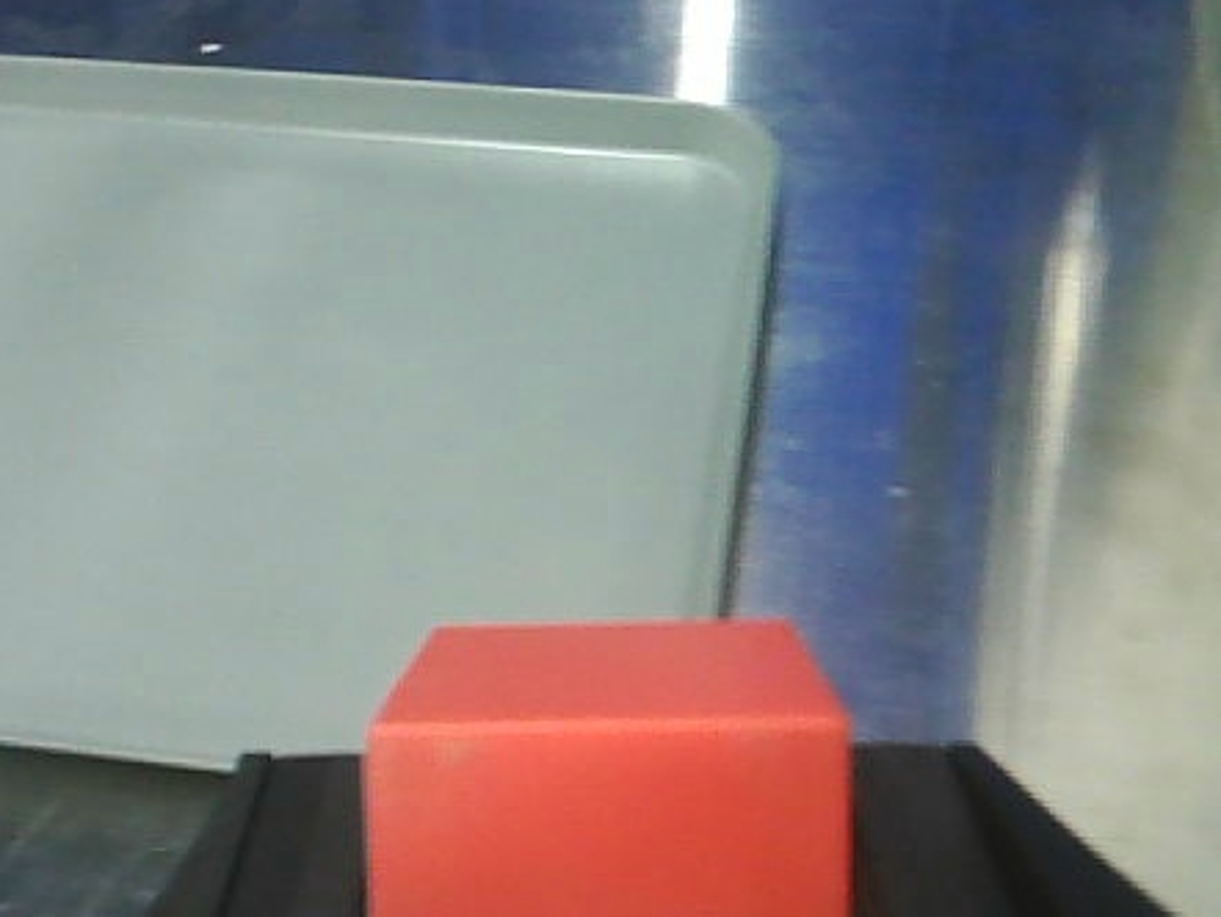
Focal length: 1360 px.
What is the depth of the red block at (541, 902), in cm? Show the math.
Actual size ≈ 3.3 cm
Edges: (369, 904), (853, 900)
Apparent size = sqrt((853 - 369)^2 + (904 - 900)^2) = 484 px
Distance = focal length * actual size / apparent size = 1360 * 3.3 / 484 = 9.3 cm
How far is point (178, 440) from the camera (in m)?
0.348
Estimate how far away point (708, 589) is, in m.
0.311
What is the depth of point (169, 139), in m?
0.426
